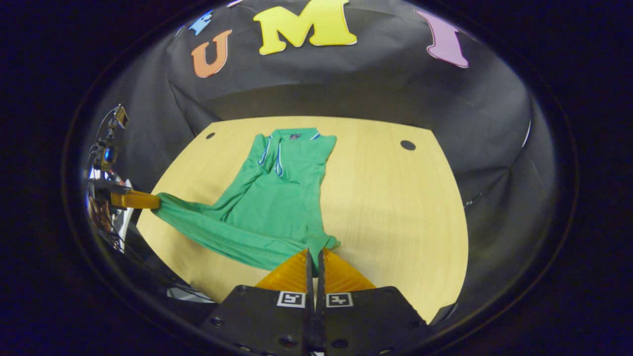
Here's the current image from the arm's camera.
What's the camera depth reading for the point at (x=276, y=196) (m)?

0.359

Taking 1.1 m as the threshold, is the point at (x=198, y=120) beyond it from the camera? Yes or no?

no

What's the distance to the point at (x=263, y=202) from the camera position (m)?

0.350

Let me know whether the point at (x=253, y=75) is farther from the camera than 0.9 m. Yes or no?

no

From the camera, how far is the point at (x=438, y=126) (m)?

0.448

